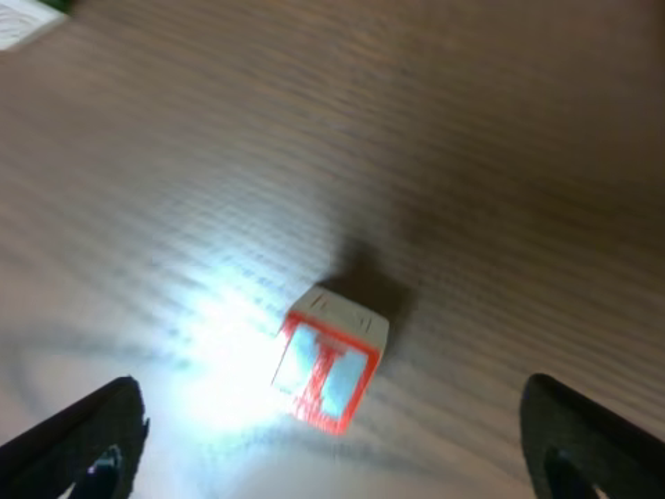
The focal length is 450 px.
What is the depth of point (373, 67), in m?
0.144
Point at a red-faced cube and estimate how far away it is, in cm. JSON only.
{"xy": [334, 331], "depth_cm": 12.6}
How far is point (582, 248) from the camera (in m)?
0.139
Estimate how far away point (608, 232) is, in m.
0.137
